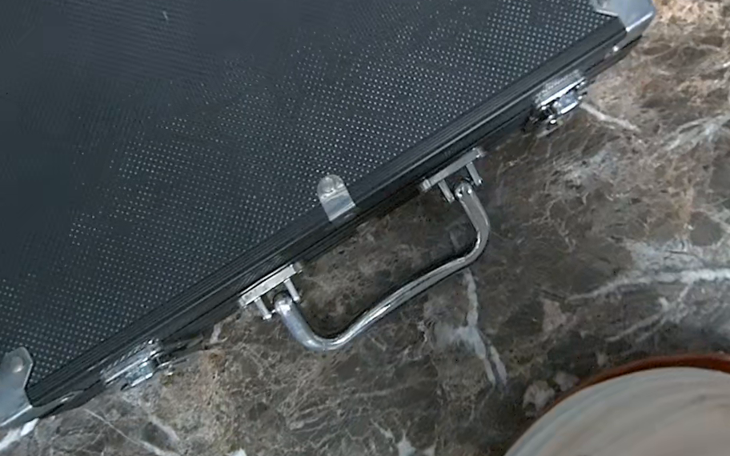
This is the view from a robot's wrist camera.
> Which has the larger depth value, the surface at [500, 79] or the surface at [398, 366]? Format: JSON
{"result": "surface at [398, 366]"}
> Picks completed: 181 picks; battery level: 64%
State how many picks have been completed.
181 picks have been completed.
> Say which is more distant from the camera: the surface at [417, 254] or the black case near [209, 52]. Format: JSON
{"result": "surface at [417, 254]"}
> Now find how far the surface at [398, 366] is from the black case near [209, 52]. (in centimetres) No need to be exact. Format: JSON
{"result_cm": 16}
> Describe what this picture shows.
A black textured case with silver metal fittings and a carrying handle sits on a brown and grey marbled surface, with part of a pale rounded object with a reddish-brown rim in the corner.
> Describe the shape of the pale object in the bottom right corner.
Rounded, with a curved edge
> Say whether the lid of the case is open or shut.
The lid is shut.
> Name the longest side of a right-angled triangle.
The hypotenuse
